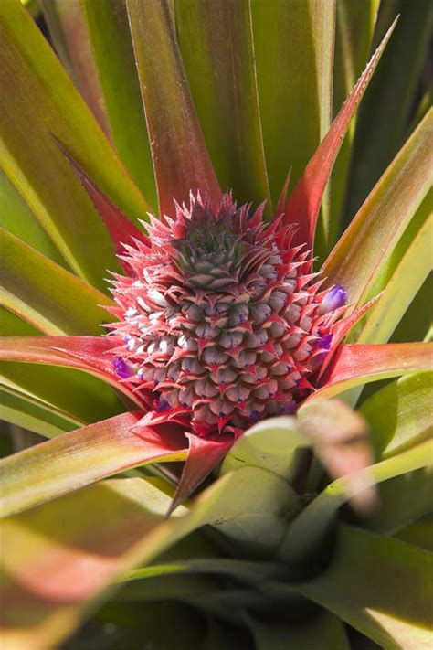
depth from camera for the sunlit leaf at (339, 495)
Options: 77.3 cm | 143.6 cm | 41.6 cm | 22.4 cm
41.6 cm
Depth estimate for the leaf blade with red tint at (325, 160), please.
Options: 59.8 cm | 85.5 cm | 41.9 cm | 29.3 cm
41.9 cm
